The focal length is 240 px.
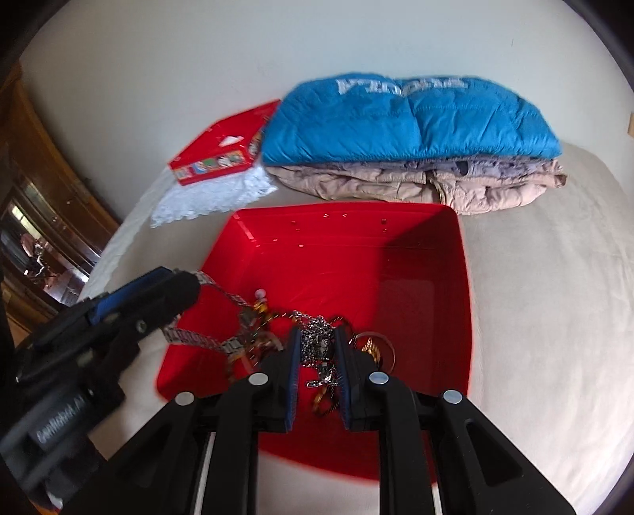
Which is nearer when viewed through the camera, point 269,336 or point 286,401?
point 286,401

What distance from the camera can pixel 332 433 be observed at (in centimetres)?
17.8

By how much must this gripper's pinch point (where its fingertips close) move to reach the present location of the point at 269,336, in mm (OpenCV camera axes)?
(-48, 30, 105)

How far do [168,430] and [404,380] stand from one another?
0.189 m

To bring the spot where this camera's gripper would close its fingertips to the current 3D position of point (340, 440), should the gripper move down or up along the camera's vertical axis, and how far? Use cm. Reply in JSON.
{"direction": "down", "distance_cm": 11.1}

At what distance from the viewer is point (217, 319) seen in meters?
0.261

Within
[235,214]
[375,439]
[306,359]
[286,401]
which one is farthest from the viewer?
[235,214]

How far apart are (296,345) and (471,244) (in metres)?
0.242

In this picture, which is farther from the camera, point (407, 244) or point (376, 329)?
point (407, 244)

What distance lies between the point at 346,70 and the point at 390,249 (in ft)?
1.490

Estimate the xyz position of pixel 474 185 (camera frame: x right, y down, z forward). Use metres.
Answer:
(0.204, -0.109, 0.254)

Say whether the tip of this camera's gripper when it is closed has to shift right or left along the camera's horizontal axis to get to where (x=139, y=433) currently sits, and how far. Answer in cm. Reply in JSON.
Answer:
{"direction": "left", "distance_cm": 5.4}

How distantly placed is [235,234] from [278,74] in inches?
18.30

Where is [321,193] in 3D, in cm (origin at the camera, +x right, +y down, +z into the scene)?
(0.6, -11.1, 34.5)

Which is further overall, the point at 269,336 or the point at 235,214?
the point at 235,214

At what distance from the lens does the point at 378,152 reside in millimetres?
288

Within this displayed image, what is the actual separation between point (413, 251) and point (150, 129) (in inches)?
37.32

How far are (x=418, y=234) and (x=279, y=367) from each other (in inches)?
8.31

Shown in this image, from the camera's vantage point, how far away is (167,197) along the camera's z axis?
0.474m

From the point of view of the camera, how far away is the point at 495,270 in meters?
0.215

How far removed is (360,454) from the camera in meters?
0.160

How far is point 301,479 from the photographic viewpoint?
0.157 metres

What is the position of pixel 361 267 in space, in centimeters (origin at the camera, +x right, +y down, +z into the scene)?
(5.0, -0.3, 26.7)

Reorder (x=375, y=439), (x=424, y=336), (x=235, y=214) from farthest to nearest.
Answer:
1. (x=235, y=214)
2. (x=424, y=336)
3. (x=375, y=439)

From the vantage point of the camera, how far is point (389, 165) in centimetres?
31.6

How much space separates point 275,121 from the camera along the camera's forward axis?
343mm

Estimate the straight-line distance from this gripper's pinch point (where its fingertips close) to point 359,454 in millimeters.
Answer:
129
